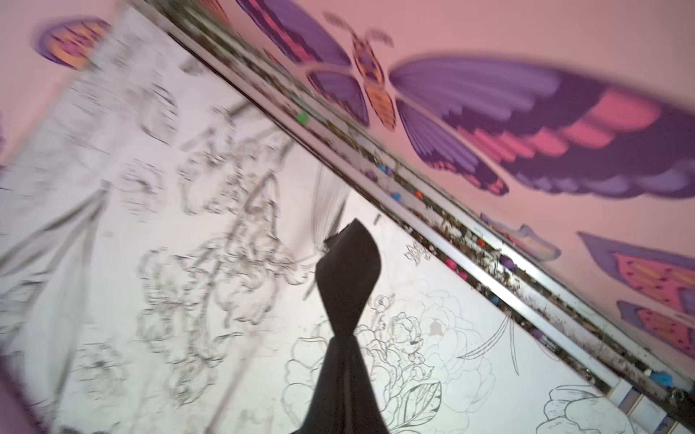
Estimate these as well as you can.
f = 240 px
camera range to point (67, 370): 0.25 m
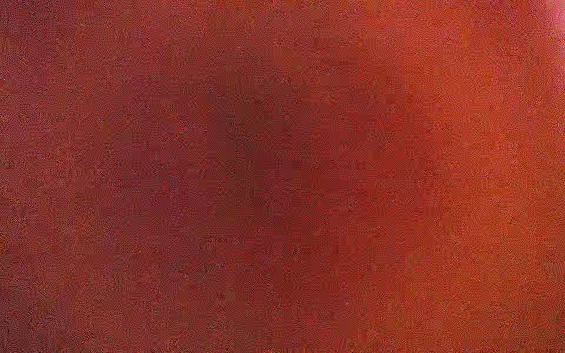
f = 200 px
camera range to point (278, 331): 0.03 m
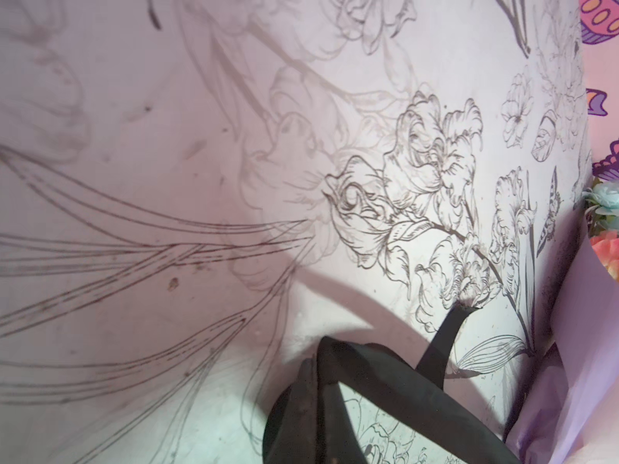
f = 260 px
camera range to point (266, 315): 0.11 m
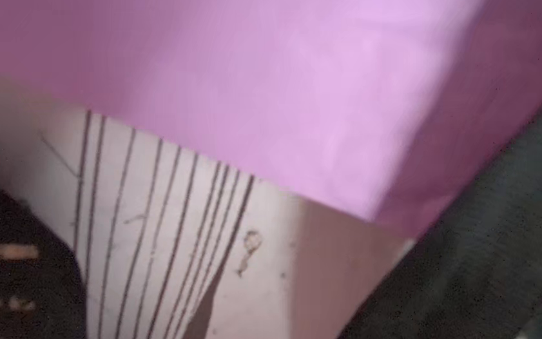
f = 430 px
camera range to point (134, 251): 0.09 m
